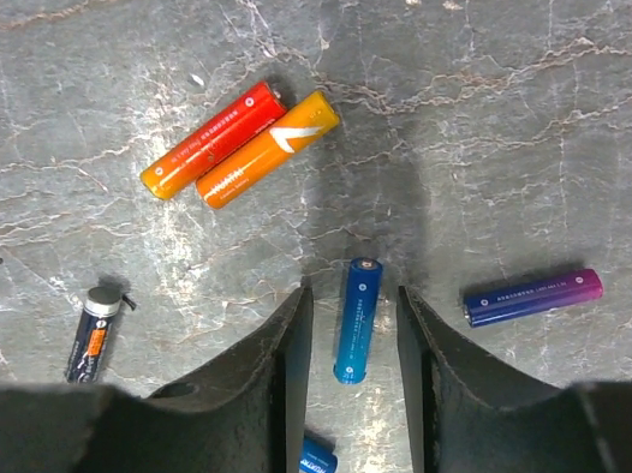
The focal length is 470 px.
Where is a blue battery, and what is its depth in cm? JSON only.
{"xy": [365, 274], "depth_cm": 14.5}
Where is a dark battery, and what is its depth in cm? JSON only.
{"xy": [103, 299], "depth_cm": 14.0}
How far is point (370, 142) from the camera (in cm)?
13.4
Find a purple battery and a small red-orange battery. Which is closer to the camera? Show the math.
Purple battery: pixel (576, 287), depth ~ 14.8 cm
Small red-orange battery: pixel (258, 107), depth ~ 11.9 cm
Compare the depths: 11.9 < 14.8
Closer: small red-orange battery
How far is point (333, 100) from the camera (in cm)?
12.9
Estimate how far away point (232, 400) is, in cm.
6.6
